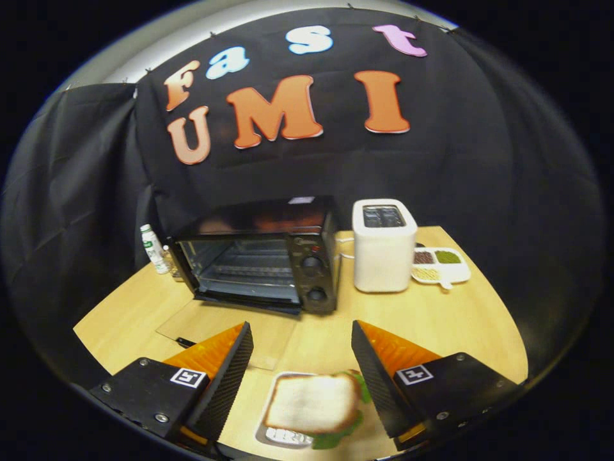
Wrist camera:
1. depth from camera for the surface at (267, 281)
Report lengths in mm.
~444mm
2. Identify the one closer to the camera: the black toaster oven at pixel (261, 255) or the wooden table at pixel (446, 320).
the wooden table
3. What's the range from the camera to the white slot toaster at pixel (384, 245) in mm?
~335mm
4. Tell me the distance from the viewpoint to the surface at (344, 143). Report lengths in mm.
~624mm
